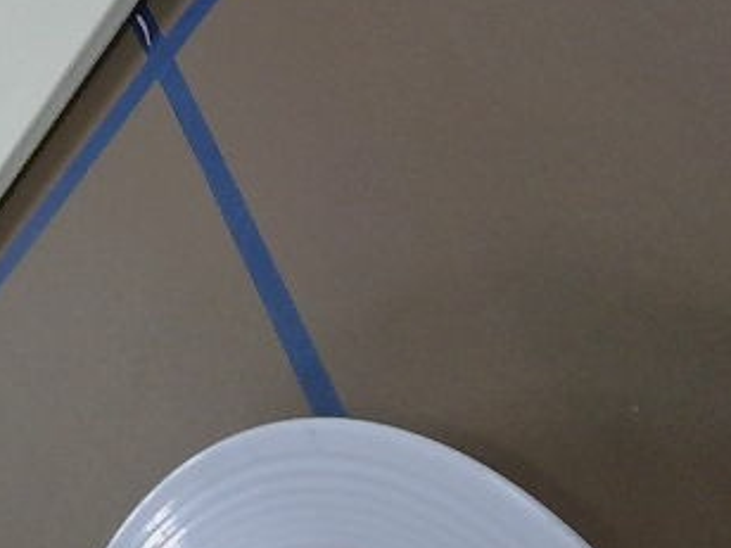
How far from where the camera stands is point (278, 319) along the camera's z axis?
32.1 cm

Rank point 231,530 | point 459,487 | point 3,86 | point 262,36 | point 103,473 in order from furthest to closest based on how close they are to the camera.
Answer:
point 3,86
point 103,473
point 262,36
point 231,530
point 459,487

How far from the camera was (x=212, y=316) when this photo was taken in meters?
0.341

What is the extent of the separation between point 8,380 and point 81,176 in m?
0.085

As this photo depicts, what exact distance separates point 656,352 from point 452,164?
0.242ft

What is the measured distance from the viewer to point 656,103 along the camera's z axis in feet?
0.819

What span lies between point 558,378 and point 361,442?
0.048m

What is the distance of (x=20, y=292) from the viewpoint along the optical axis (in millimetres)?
417

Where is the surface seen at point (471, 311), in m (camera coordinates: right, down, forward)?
(0.026, 0.009, 0.277)

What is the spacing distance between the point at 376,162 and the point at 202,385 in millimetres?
93

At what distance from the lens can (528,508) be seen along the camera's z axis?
0.723ft

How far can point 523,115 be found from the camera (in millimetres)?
273

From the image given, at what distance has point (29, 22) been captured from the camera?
1.414ft

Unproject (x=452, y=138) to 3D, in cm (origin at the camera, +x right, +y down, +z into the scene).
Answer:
(2.3, -3.5, 28.7)

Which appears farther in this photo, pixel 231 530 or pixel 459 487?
pixel 231 530

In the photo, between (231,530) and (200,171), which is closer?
(231,530)

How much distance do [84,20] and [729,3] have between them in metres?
0.250

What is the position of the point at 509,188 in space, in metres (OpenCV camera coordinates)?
(0.035, -0.021, 0.273)

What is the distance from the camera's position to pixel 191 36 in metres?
0.364

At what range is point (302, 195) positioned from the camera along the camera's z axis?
0.320 m

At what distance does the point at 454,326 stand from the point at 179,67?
14.8 centimetres

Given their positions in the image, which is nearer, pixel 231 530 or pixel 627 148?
pixel 627 148

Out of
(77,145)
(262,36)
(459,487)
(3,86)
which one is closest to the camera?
(459,487)
